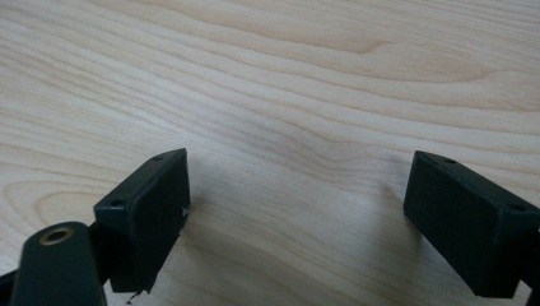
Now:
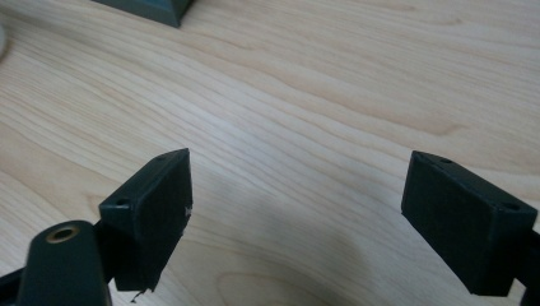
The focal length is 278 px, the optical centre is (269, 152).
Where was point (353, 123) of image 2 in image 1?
[268, 49]
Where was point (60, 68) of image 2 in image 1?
out of view
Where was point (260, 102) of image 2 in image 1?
[163, 39]
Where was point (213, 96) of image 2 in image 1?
[109, 37]
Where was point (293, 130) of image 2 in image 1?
[200, 64]
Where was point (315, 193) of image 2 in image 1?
[224, 125]
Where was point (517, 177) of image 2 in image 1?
[443, 87]
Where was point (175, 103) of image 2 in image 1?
[63, 49]
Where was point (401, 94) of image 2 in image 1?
[322, 17]
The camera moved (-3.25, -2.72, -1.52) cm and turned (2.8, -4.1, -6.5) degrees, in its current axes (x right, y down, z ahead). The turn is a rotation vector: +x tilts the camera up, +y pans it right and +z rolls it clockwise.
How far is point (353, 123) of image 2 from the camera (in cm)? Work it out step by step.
Same point in image 1: (268, 49)
Lens distortion: small
With the camera's turn undone = (268, 49) rotated by (-2.8, 4.1, 6.5) degrees = (299, 65)
Parallax in y = 65 − 123 = -58 px
Pixels from centre = 65 − 152 = -87 px
Depth = (focal length × move down − pixels from centre × move ahead) ÷ parallax = (278 × (-2.72) − (-87) × (-1.52)) ÷ (-58) = (-756.16 − 132.24) ÷ (-58) = -888.4 ÷ (-58) = 15.3 cm
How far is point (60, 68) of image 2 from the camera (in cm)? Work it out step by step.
Same point in image 1: out of view, so can't triangulate
Estimated depth ≈ 18.0 cm
